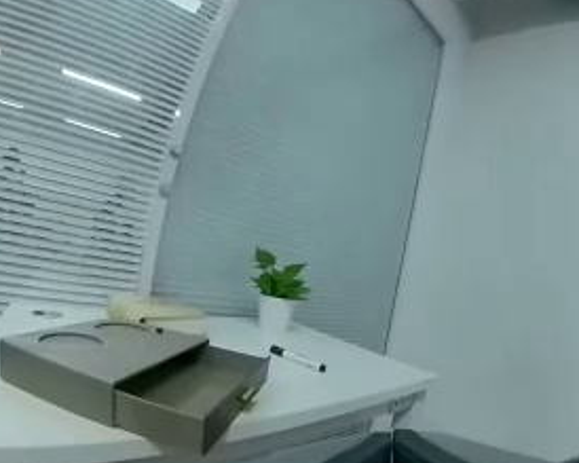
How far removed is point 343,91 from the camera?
1.25 metres

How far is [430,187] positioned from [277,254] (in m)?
0.96

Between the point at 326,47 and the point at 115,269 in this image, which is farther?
the point at 326,47

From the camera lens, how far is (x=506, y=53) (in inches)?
61.68

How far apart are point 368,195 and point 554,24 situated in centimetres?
167.2

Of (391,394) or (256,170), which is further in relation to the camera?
(256,170)

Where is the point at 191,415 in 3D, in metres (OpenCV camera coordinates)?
(-0.099, 0.163, 0.272)

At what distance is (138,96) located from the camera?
851mm

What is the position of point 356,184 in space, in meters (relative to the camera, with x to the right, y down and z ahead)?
(0.267, -0.197, 1.311)

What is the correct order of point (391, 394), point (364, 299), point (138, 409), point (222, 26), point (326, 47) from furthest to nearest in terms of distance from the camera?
1. point (364, 299)
2. point (326, 47)
3. point (222, 26)
4. point (391, 394)
5. point (138, 409)

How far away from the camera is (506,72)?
1.53 m

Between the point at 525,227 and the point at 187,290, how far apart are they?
4.659ft

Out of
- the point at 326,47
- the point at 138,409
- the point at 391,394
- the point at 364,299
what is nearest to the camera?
the point at 138,409

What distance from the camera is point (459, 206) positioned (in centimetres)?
149.6

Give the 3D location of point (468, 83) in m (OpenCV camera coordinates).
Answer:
(1.024, -0.961, 1.702)

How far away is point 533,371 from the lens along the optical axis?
99.9 centimetres

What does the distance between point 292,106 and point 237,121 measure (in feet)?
0.71

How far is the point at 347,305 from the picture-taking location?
51.25 inches

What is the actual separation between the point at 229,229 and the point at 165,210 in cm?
19.7

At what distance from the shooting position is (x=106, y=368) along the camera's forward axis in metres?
0.31

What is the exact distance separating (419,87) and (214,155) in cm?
116.6

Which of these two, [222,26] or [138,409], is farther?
[222,26]

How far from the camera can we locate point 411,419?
0.60 meters
